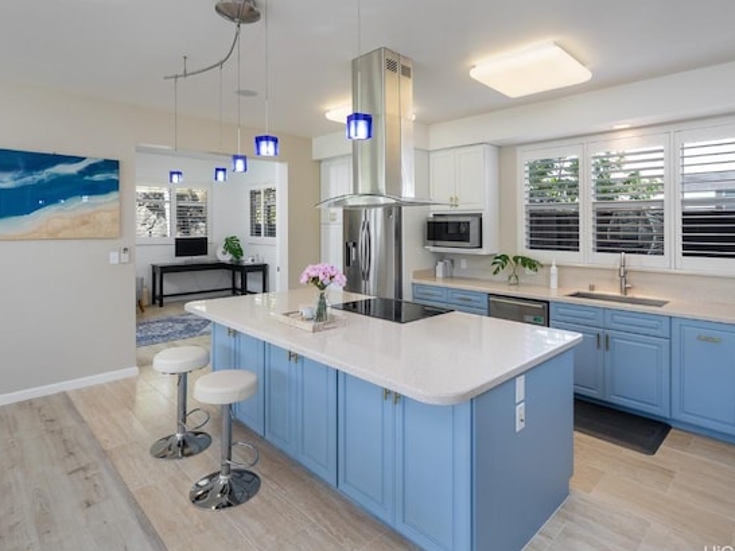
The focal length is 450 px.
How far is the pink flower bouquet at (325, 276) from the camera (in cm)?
269.5
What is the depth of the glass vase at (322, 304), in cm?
263.9
